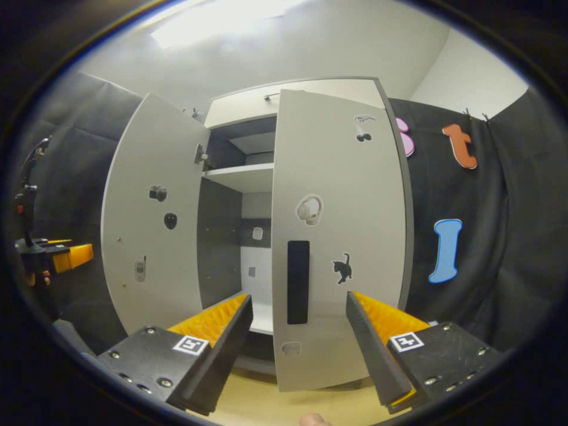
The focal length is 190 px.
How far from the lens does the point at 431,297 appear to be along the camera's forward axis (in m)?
0.552

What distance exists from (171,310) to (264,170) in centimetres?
42.1

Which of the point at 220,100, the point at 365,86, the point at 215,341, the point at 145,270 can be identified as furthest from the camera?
the point at 220,100

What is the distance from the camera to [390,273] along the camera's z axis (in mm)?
297

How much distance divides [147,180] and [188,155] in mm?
136

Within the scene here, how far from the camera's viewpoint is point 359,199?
0.967ft

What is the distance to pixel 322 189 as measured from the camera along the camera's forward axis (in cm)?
28.3

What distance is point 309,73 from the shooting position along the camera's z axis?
3.514 feet

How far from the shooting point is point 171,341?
0.063 m

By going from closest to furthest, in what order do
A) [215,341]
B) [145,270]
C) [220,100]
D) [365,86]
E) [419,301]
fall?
1. [215,341]
2. [145,270]
3. [365,86]
4. [220,100]
5. [419,301]

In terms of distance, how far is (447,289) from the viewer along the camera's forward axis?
526 mm

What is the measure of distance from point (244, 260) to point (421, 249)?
697 mm

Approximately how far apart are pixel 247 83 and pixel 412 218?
1474 millimetres

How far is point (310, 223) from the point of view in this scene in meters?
0.277

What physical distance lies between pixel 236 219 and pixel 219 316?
56.2 cm

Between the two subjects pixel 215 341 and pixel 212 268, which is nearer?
pixel 215 341

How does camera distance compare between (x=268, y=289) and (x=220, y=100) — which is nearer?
(x=220, y=100)

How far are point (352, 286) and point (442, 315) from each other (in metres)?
0.763

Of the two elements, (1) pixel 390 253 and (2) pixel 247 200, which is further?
(2) pixel 247 200

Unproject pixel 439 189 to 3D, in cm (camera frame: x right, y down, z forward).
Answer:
(61.2, -11.4, 55.9)

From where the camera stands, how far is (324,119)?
290mm

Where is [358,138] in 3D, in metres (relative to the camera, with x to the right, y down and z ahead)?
(0.134, -0.156, 0.303)

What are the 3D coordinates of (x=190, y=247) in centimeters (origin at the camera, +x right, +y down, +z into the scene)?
(-22.1, 9.1, 40.1)
